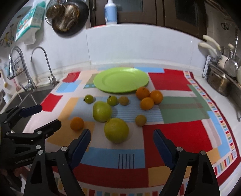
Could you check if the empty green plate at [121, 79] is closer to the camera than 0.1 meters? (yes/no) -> No.
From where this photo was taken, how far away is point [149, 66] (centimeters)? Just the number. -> 44.1
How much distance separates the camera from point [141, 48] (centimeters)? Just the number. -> 39.8
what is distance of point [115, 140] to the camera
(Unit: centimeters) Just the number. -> 15.8
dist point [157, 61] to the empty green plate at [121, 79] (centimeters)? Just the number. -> 23.7
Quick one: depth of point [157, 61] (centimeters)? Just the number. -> 43.0
